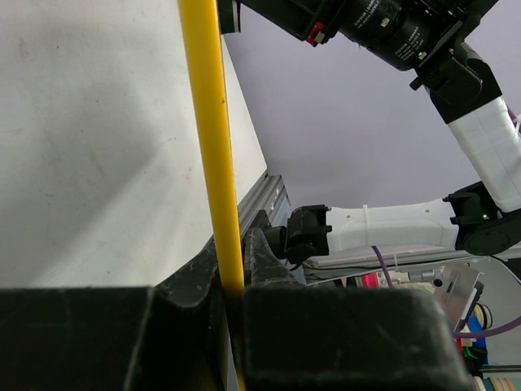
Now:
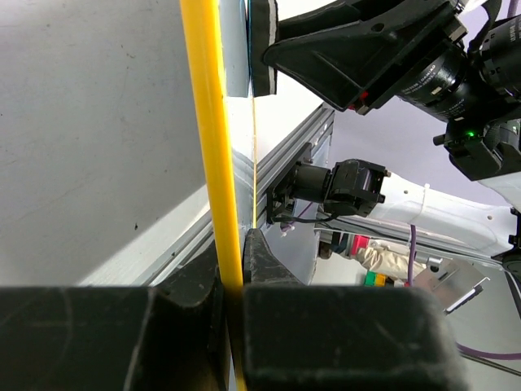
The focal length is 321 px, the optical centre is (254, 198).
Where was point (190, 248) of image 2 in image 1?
hidden
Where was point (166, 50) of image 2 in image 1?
[83, 180]
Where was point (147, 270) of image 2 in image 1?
hidden
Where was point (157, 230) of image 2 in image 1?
hidden
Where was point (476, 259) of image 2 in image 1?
[462, 259]
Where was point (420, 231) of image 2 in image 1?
[402, 252]
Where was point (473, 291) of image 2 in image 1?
[475, 290]
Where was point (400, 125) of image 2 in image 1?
[340, 167]
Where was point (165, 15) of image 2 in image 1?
[75, 157]
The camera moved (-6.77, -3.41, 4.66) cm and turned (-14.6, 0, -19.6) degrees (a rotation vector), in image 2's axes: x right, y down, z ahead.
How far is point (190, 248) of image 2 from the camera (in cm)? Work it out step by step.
In image 1: hidden, so can't triangulate
Depth ≈ 31.7 cm
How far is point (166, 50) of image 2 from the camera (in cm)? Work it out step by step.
In image 1: (83, 180)
Lens distortion: small
With the camera's turn undone = (83, 180) rotated by (14.6, 0, 19.6) degrees = (102, 34)
Shift in x = 102 - 166 = -64 px
Pixels from centre = 102 - 254 = -152 px
Depth = (focal length · move right - pixels from centre · move ahead) / shift = (321 · (-6.77) - (-152) · 4.66) / (-64) = (-2173.17 - (-708.32)) / (-64) = -1464.85 / (-64) = 22.9 cm
